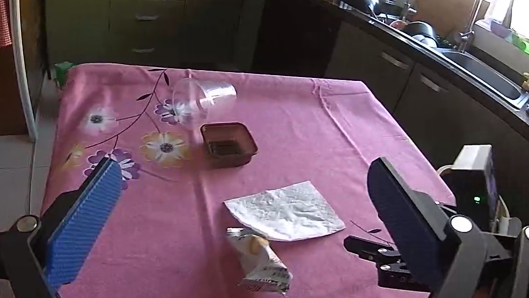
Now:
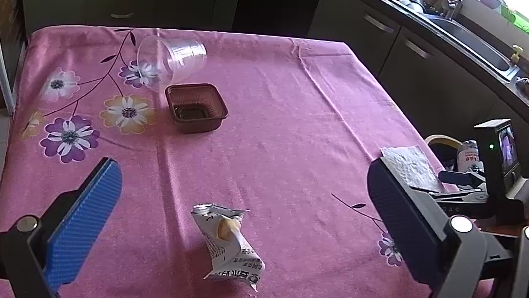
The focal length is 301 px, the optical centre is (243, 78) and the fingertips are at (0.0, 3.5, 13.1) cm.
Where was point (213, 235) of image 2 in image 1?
[244, 251]
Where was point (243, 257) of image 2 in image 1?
[272, 265]
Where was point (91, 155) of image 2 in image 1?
[133, 186]
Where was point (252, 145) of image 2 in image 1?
[279, 179]
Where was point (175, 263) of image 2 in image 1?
[212, 281]
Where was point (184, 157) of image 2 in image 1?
[219, 189]
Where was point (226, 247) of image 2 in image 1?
[257, 261]
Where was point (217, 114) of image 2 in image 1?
[247, 150]
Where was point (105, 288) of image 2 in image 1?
out of view
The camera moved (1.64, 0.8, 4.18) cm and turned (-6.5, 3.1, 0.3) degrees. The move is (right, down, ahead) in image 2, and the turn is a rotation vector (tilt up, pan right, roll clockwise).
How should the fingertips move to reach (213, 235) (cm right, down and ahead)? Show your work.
Match in image 1: (244, 251)
Lens distortion: too large to triangulate
Depth ≈ 22.5 cm
Right of the camera ≈ -2.5 cm
Down from the camera ≈ 13.0 cm
Offset = (right, down, depth) - fingertips = (-2.5, 13.0, 22.5) - (0.0, 3.5, 13.1) = (-2.5, 9.5, 9.4) cm
Would the fingertips close on that exact spot? no
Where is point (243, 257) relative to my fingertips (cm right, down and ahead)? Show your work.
Match in image 1: (272, 265)
Lens distortion: too large to triangulate
Depth ≈ 20.5 cm
Right of the camera ≈ 0.0 cm
Down from the camera ≈ 13.9 cm
Offset = (right, down, depth) - fingertips = (0.0, 13.9, 20.5) - (0.0, 3.5, 13.1) = (0.0, 10.4, 7.4) cm
Would the fingertips close on that exact spot? no
